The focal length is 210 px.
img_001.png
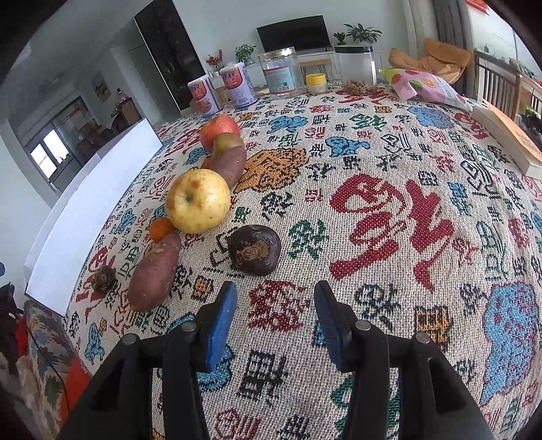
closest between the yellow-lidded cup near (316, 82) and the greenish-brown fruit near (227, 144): The greenish-brown fruit
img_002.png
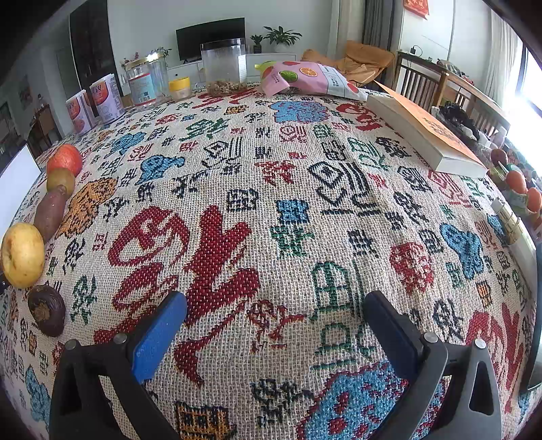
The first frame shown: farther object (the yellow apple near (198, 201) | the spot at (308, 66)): The spot at (308, 66)
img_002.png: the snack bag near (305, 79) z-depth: 0.280 m
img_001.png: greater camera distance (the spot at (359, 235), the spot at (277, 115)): The spot at (277, 115)
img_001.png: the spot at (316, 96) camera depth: 0.385 m
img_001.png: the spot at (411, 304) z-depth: 0.117 m
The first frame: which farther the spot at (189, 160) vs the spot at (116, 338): The spot at (189, 160)
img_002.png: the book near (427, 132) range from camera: 0.193 m
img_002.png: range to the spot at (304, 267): 0.121 m
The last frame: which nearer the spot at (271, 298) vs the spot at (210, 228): The spot at (271, 298)
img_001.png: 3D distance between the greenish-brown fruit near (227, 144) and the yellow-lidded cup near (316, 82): 0.291 m
